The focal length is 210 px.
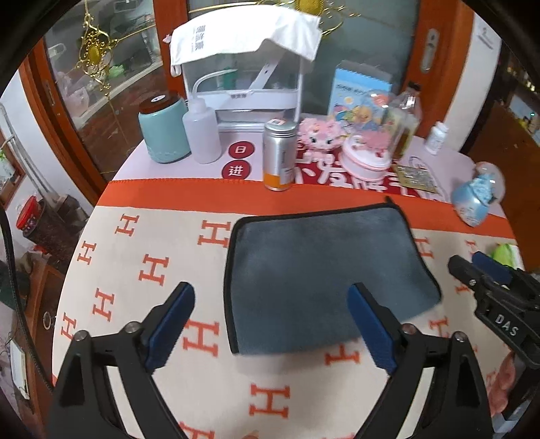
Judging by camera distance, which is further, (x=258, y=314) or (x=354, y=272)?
(x=354, y=272)

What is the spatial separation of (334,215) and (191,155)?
31.9 centimetres

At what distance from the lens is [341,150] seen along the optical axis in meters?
0.397

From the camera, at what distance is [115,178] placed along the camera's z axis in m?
0.383

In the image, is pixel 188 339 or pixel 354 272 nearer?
pixel 188 339

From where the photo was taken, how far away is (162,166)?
1.285ft

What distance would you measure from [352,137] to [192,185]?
0.314 meters

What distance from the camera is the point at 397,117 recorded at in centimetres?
33.0

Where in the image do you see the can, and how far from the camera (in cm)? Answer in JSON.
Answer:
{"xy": [279, 156], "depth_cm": 29.0}

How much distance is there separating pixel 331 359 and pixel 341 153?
0.367 meters

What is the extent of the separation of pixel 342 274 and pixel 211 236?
192 mm

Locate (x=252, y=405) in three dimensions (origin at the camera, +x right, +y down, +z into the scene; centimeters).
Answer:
(-1.9, 20.4, 17.6)

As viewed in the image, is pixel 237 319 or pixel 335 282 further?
pixel 335 282

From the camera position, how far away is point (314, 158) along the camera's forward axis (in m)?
0.392

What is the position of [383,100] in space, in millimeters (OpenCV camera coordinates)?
(236, -262, 318)

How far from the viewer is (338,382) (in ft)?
0.622

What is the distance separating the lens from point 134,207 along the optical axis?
330mm

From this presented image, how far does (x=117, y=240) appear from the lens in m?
0.291
